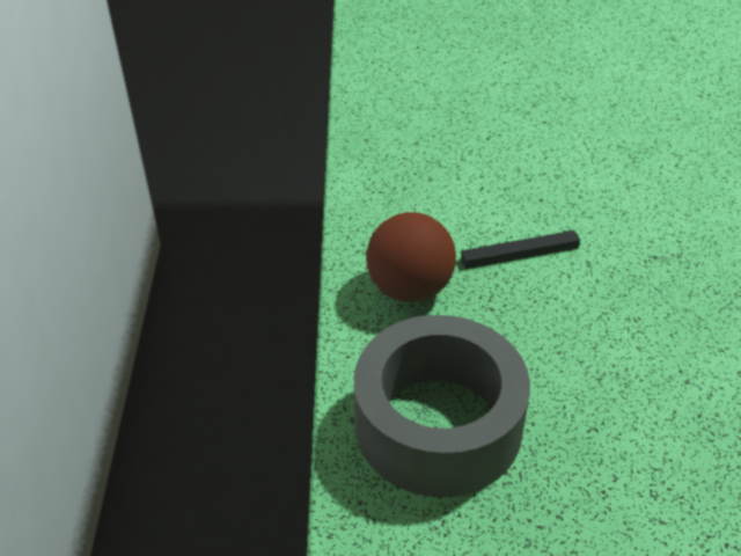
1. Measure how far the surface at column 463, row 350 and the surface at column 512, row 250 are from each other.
0.137m
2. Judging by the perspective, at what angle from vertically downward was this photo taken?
45°
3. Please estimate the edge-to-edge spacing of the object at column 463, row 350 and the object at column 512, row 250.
0.095m
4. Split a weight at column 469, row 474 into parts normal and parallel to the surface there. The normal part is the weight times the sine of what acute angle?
0°
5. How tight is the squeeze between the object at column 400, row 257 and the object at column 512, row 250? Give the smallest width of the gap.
0.021m
